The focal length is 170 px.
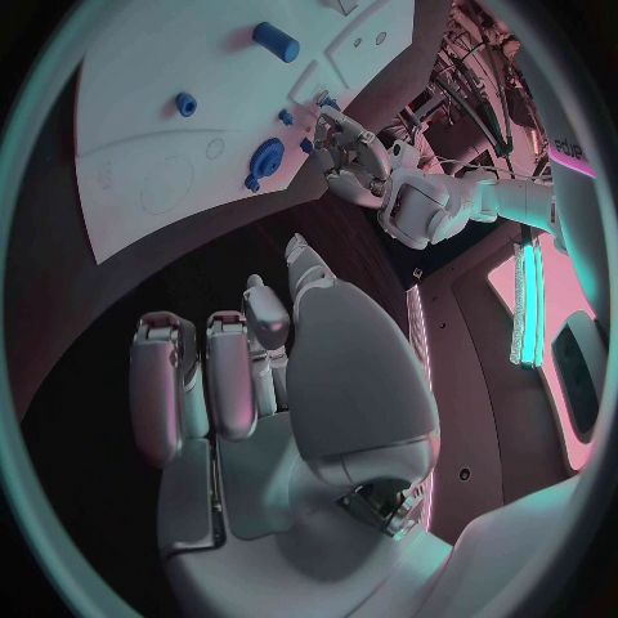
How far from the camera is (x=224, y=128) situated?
0.13 m

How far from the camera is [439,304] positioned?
181.6 cm

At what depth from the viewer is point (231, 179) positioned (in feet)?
0.70

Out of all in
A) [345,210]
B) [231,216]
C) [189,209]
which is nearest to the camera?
[189,209]

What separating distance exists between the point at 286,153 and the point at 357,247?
175.2cm

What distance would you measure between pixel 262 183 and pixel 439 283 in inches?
105.56

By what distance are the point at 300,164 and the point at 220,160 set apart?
0.23 meters

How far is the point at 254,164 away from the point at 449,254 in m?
3.05

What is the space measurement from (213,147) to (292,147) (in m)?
0.17

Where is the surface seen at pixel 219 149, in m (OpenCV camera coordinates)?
(-0.098, -0.147, 0.153)

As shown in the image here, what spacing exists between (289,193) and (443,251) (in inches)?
110.77

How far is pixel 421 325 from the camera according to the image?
186.6 cm

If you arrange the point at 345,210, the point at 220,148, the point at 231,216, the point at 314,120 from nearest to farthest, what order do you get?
the point at 220,148
the point at 314,120
the point at 231,216
the point at 345,210

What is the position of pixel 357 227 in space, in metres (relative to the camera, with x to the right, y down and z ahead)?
(0.653, -0.816, 2.011)

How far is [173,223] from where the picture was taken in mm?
185

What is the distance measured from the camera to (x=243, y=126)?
5.93 inches

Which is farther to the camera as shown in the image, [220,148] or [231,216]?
[231,216]

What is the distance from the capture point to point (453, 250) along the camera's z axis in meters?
2.05

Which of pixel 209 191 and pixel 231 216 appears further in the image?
pixel 231 216

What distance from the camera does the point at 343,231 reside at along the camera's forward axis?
1748mm

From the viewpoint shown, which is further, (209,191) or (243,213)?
(243,213)

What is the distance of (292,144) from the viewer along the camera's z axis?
25.6 cm

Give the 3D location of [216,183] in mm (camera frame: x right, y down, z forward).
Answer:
(-119, -137, 195)
